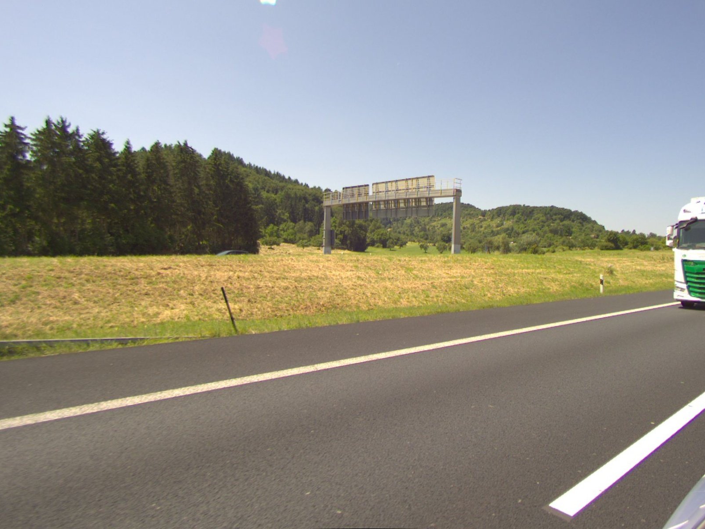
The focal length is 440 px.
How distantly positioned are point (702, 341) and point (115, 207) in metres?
67.3

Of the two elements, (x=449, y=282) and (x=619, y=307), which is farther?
(x=449, y=282)

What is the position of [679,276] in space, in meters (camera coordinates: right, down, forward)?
(11.32, 0.40, 14.75)

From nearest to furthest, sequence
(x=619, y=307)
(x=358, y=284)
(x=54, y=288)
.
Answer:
1. (x=54, y=288)
2. (x=619, y=307)
3. (x=358, y=284)

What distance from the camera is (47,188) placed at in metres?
53.4

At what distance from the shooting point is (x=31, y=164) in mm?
52928

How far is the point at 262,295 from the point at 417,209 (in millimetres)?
34480

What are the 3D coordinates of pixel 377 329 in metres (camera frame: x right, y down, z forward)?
(0.55, 1.35, 9.39)

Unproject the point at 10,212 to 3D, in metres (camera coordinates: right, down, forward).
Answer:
(-35.88, -5.28, 47.17)

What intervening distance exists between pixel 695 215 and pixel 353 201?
3936 cm

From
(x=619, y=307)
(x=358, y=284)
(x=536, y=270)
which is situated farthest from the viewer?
(x=536, y=270)

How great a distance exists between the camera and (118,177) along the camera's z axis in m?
64.9

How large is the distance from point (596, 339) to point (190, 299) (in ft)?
34.2

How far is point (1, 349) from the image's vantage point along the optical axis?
703 centimetres

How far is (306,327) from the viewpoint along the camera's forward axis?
971 centimetres

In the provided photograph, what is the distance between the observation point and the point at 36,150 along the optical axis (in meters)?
51.0

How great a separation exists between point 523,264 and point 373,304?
59.0 ft

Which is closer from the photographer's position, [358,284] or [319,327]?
[319,327]

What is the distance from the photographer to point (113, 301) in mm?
11853

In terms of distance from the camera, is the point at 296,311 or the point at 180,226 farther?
the point at 180,226

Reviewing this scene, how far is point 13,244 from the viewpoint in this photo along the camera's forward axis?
5005 cm

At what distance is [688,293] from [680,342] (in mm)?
8316

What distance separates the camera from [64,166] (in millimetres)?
52859
